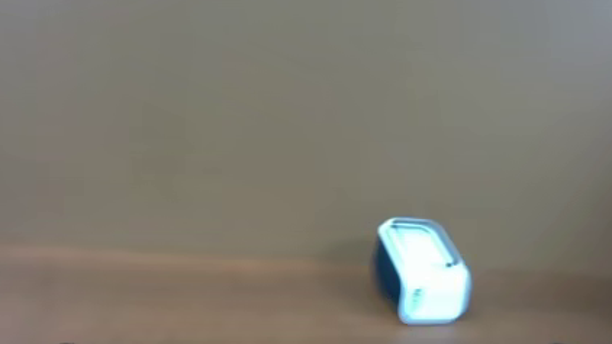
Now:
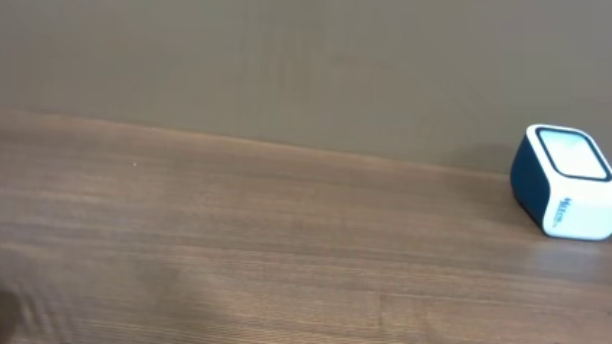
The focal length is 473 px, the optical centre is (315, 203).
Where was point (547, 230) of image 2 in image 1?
[403, 319]
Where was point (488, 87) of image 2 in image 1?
[344, 191]
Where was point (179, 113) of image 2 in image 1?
[40, 231]
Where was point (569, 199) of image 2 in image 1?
[419, 289]
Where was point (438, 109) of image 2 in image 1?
[303, 212]
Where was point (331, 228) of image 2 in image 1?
[202, 340]
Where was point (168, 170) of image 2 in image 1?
[26, 294]
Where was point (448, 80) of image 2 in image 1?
[309, 186]
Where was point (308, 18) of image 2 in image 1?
[173, 136]
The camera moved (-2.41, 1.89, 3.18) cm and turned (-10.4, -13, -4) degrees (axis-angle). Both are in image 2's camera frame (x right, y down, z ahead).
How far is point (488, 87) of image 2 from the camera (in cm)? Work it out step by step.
Match in image 1: (344, 191)
Lens distortion: small
Corrected for the turn = (344, 191) rotated by (10.4, 13, 4) degrees = (461, 107)
Parallax in x = 461 - 488 = -27 px
Pixels from centre = 461 - 315 = 146 px
Depth = (focal length * move right - pixels from centre * move ahead) / parallax = (473 * (-2.41) - 146 * 3.18) / (-27) = (-1139.93 - 464.28) / (-27) = -1604.21 / (-27) = 59.4 cm
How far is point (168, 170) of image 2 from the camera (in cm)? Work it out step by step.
Match in image 1: (26, 294)
Lens distortion: small
Corrected for the turn = (26, 294) rotated by (10.4, 13, 4) degrees = (158, 188)
Parallax in y = 188 - 170 = 18 px
Pixels from centre = 188 - 203 = -15 px
Depth = (focal length * move down - pixels from centre * move ahead) / parallax = (473 * 1.89 - (-15) * 3.18) / 18 = (893.97 - (-47.7)) / 18 = 941.67 / 18 = 52.3 cm
